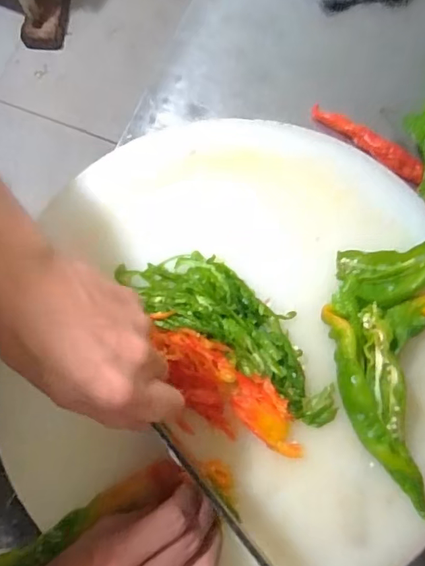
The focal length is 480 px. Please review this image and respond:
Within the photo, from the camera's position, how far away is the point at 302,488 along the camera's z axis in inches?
14.89

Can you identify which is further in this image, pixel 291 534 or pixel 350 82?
pixel 350 82

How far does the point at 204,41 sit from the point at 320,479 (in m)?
0.517

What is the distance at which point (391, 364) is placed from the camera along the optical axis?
0.366 meters

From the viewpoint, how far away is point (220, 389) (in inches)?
15.13

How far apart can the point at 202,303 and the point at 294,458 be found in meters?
0.144

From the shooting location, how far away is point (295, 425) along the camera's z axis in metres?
0.386

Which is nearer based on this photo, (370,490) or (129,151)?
(370,490)

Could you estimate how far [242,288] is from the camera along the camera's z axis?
0.406 meters

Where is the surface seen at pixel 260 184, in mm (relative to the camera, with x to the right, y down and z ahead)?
(47, -94, 450)

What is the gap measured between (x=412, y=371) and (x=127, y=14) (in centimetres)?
157.5

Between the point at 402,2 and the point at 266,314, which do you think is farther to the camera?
the point at 402,2

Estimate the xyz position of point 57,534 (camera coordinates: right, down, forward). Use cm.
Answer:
(-11.1, 18.3, 35.7)

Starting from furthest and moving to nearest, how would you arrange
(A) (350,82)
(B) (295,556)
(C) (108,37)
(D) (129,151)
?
(C) (108,37) → (A) (350,82) → (D) (129,151) → (B) (295,556)

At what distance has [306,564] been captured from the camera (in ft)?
1.189

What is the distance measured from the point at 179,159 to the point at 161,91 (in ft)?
0.628

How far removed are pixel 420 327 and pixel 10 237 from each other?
0.317 metres

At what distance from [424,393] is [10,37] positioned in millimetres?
1616

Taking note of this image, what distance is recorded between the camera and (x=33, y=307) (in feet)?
0.864

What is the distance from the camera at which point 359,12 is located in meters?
0.626

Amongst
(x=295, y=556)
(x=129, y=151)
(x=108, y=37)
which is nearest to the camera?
(x=295, y=556)

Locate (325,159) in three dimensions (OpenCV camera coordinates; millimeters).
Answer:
(109, -118, 444)

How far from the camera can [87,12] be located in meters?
1.589
